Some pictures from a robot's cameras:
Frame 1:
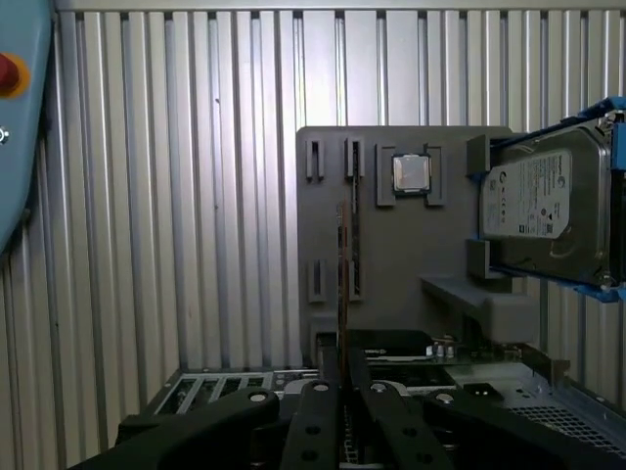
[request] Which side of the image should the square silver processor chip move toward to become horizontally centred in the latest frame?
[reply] left
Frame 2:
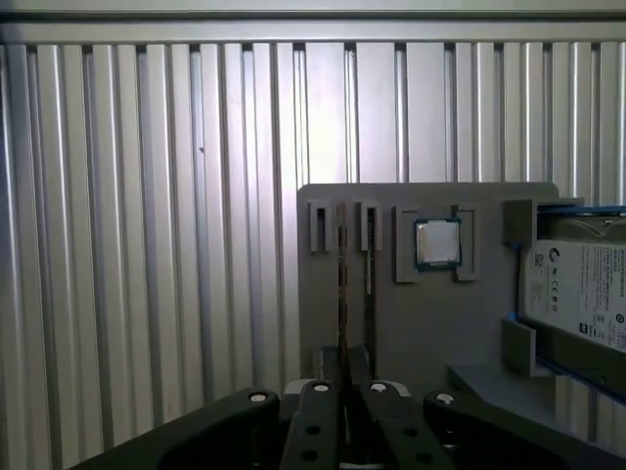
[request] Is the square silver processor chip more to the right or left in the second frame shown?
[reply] right
